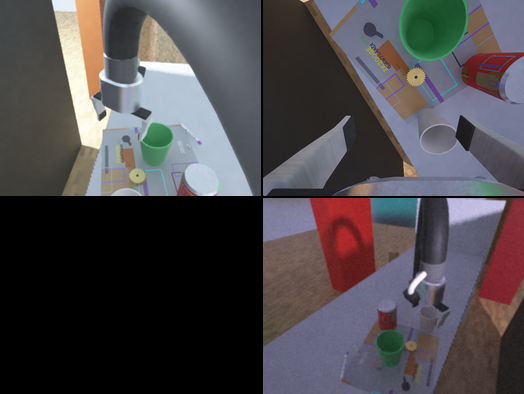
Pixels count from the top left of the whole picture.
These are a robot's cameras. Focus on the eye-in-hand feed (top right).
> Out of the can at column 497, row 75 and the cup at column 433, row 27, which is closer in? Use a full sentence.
Of the can at column 497, row 75 and the cup at column 433, row 27, nearest the camera position is the can.
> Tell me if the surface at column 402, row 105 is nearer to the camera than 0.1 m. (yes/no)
no
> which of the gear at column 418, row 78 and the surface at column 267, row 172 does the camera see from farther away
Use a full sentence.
Between the surface at column 267, row 172 and the gear at column 418, row 78, the one that lies farther from the camera is the surface at column 267, row 172.
